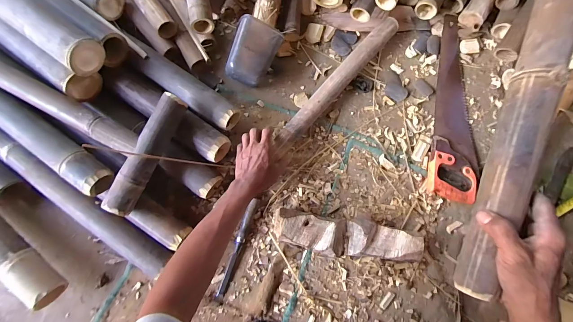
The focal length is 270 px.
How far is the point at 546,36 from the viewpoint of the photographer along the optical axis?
1.152 feet

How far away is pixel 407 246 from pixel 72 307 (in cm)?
75.9

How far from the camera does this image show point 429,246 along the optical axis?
0.662 meters

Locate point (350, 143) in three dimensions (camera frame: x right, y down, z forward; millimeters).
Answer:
(162, -44, 702)

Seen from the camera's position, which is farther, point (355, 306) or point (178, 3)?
point (178, 3)

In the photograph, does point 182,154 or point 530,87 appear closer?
point 530,87

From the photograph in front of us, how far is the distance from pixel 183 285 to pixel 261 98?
1.579 feet

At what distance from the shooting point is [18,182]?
2.141 ft

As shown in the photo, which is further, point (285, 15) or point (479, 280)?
point (285, 15)

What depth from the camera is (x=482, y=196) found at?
1.199 ft

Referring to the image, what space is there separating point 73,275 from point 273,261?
466 mm

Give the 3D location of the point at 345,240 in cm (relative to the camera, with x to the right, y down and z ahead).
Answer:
(13.4, 18.1, 62.6)

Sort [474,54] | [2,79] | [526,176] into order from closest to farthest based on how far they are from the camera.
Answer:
[526,176] → [2,79] → [474,54]

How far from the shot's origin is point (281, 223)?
2.012 feet

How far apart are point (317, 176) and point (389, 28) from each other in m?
0.419

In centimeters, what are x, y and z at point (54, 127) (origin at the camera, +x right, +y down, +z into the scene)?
(-49.5, -7.1, 58.6)

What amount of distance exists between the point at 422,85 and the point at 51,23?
847 millimetres

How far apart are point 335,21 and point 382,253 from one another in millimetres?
590

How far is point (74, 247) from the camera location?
65.0cm

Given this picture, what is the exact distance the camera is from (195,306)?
413 millimetres

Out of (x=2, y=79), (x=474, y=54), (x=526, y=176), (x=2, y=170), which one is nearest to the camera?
(x=526, y=176)

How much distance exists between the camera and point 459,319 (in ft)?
2.046

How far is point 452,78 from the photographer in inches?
29.06
